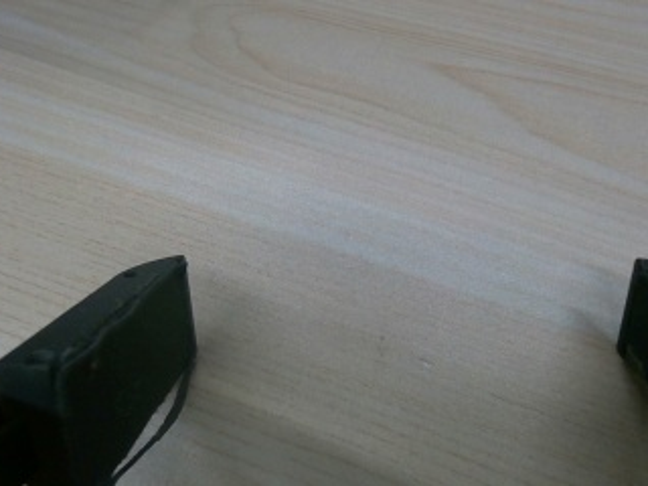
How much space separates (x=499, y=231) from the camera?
10.7cm

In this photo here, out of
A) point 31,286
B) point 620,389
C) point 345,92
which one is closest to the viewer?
point 620,389

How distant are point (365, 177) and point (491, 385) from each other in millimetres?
61

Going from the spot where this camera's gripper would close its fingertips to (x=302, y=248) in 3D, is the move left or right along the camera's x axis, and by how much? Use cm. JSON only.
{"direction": "left", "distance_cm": 2.5}

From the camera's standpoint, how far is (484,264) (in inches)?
4.08

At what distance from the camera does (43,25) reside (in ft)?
0.514

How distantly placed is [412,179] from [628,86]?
0.250 ft

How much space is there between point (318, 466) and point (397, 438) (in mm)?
17

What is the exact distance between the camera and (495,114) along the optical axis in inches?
4.89

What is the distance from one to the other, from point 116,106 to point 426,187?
95 mm

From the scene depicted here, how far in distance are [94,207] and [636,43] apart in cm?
17.1

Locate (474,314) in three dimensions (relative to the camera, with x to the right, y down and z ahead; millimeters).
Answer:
(35, 17, 99)

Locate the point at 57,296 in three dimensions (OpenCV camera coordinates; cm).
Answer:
(-6.3, 1.3, 11.0)

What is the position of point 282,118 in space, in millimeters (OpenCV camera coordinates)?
(-12, -36, 130)

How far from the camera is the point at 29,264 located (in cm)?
11.5

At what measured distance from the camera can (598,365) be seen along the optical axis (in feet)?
0.297

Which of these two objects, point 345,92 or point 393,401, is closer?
point 393,401

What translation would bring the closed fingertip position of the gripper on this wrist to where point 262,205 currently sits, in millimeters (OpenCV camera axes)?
(-35, -16, 6)

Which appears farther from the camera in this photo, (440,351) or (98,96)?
(98,96)

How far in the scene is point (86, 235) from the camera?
11.7 cm

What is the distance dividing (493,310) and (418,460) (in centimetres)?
3.6

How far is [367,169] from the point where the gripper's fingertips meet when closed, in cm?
2.9

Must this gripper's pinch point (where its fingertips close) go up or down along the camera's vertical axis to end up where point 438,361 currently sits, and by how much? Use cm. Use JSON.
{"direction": "down", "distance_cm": 2.0}

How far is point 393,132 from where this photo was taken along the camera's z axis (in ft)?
0.407

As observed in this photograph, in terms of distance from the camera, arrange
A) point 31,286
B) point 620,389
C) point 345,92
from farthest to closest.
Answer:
point 345,92, point 31,286, point 620,389

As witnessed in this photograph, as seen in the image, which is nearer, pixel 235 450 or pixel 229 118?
pixel 235 450

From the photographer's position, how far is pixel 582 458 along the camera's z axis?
83mm
